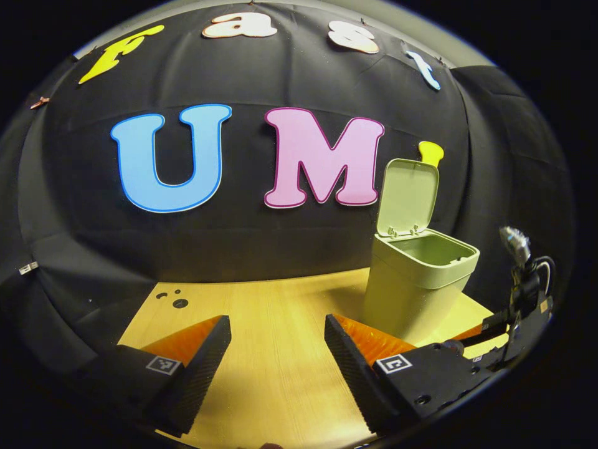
**Question:** When you look at this picture and think about how far things are from the camera, which would you say is nearer, the spot at pixel (412, 282) or the spot at pixel (313, 340)? Answer in a sentence.
**Answer:** The spot at pixel (412, 282) is closer.

**Question:** In this image, which is closer: the spot at pixel (237, 378) or the spot at pixel (196, 343)? Answer in a sentence.
**Answer:** It looks like the spot at pixel (196, 343) is nearer.

**Question:** How far do you reckon the spot at pixel (237, 378) is from the spot at pixel (168, 299)? Tell me briefly.
**Answer:** Around 400 millimeters.

**Question:** Judging from the image, how far is the spot at pixel (412, 282) from the spot at pixel (289, 146)? Answer in a sentence.
**Answer:** I get 430 millimeters.

**Question:** Checking: how far is the spot at pixel (168, 299) from my camera right now? Tell me briefly.
**Answer:** Maybe 517 millimeters.

